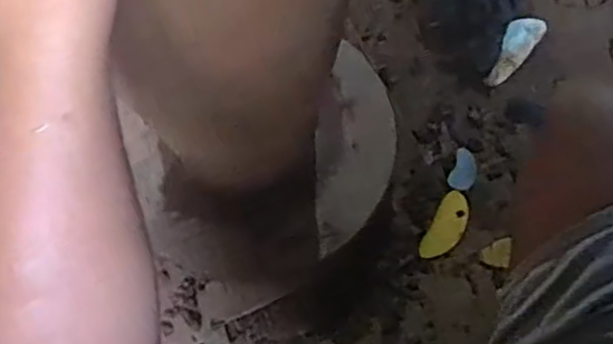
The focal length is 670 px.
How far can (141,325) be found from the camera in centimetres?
34.8

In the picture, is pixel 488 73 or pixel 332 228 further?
pixel 488 73

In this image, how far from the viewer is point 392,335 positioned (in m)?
0.940

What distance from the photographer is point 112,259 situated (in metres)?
0.330

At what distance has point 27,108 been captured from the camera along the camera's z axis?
299 mm

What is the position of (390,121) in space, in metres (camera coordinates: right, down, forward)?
(0.117, -0.071, 0.940)

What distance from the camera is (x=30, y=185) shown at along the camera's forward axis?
0.307 metres

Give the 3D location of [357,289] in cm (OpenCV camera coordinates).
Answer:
(7.2, 16.5, 94.6)

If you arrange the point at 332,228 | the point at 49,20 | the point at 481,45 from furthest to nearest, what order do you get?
the point at 481,45 > the point at 332,228 > the point at 49,20

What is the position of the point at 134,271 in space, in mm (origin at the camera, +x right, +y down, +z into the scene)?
(-87, 51, 343)

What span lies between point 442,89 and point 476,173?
0.146 m

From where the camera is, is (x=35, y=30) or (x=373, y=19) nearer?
(x=35, y=30)

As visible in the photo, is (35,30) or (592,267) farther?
(592,267)

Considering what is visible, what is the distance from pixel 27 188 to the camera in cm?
30.7

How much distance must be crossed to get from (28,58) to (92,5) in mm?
36

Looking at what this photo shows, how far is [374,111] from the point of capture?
36.57 inches

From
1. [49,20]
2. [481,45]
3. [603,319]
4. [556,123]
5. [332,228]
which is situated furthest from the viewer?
[481,45]

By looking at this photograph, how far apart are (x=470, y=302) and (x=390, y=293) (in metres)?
0.118

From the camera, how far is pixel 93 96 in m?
0.303

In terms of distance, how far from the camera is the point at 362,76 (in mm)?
925

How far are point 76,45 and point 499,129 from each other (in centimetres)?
86.1

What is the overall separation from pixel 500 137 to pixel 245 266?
44.0 cm

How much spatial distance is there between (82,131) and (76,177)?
2.2cm
